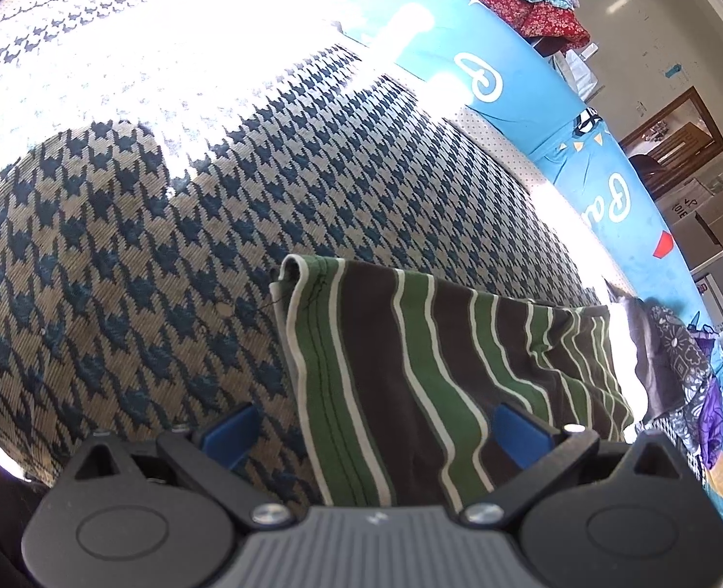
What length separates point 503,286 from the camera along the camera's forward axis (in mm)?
332

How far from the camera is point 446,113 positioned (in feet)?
1.487

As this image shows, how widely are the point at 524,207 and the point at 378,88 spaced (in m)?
0.247

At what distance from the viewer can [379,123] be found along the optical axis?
342mm

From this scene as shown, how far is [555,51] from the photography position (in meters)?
1.012

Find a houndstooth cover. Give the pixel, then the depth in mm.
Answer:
(184, 259), 164 mm

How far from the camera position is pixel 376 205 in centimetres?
27.7

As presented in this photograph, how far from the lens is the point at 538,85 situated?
43.0 cm

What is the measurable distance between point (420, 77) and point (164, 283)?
439 millimetres

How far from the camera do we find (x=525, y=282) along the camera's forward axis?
362mm

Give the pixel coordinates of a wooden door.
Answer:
(674, 133)

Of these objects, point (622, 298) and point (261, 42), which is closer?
point (261, 42)

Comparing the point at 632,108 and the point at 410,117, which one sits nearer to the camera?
the point at 410,117

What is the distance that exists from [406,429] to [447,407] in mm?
33

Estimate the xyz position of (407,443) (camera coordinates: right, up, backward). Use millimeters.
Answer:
(24, -78, -176)

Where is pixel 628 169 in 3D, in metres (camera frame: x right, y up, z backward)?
(0.459, 0.229, -0.479)

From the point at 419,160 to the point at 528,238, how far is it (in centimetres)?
17.1

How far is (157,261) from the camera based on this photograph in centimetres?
15.5

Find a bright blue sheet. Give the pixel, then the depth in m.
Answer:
(523, 84), 0.431 m

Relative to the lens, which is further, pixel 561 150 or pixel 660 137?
pixel 660 137
